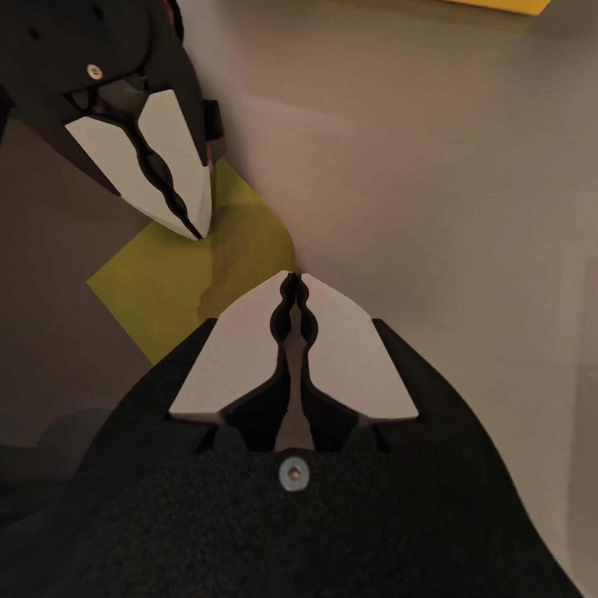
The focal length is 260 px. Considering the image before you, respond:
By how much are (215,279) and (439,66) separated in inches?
9.82

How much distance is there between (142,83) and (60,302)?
0.183 meters

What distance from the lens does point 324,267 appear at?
0.201 meters

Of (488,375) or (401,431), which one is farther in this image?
(488,375)

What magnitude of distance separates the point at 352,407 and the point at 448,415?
2.4 cm

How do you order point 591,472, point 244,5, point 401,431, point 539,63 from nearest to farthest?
point 401,431
point 591,472
point 539,63
point 244,5

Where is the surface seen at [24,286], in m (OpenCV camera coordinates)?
(-0.233, -0.011, 0.216)

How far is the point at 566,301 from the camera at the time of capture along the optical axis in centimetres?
18.7

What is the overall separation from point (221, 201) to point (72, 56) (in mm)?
106

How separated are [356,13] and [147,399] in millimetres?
316

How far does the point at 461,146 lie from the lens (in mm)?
200

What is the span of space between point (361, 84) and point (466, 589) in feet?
0.917

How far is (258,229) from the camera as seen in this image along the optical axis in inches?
8.14

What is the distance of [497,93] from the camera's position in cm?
20.1

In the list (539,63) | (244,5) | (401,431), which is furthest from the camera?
(244,5)

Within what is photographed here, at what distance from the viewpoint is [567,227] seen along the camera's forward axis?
0.625ft

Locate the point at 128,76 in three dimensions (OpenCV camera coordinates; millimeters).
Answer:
(-89, -116, 132)

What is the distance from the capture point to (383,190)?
0.202m

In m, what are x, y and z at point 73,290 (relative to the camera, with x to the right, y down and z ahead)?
(-0.188, -0.007, 0.213)

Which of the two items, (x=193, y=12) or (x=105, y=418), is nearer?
(x=105, y=418)

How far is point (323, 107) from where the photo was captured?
21.0 cm

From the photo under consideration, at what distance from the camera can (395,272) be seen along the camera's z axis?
197 millimetres

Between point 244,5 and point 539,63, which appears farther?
point 244,5
